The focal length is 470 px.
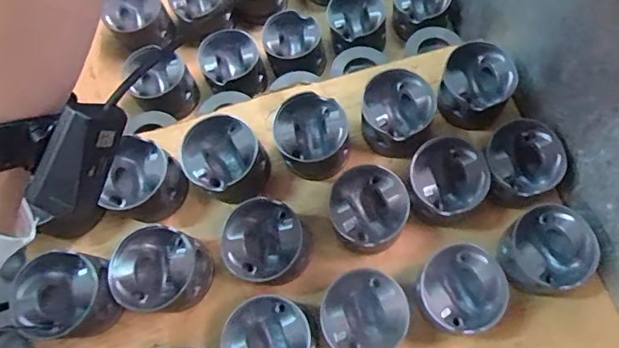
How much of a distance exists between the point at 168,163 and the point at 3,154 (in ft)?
0.884

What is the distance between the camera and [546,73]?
0.503 metres

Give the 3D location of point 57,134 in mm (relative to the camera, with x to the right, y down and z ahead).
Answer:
(-141, -23, 285)

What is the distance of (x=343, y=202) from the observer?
20.39 inches

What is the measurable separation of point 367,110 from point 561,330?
1.085ft

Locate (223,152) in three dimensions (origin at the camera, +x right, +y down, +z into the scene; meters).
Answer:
(-0.103, -0.028, 0.593)

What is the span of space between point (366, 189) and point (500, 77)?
21.5 cm

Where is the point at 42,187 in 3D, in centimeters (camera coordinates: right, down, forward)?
(-15.3, 0.7, 29.5)

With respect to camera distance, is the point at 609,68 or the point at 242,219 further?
the point at 242,219

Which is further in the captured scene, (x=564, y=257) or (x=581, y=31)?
(x=564, y=257)

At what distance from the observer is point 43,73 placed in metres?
0.274

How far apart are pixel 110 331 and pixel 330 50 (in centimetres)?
48.8

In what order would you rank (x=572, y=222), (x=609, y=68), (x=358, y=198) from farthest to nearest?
1. (x=358, y=198)
2. (x=572, y=222)
3. (x=609, y=68)

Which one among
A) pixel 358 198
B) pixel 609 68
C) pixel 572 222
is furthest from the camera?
pixel 358 198

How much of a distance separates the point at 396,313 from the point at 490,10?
1.352 feet

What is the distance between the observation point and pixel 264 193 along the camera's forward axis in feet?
1.974

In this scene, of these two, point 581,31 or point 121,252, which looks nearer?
point 581,31

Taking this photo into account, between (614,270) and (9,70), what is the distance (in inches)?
21.83

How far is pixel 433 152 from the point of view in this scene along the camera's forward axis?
548 millimetres

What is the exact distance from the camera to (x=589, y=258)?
1.518ft

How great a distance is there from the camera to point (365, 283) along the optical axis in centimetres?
52.2

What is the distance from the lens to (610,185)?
0.448m

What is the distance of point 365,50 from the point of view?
0.675 meters
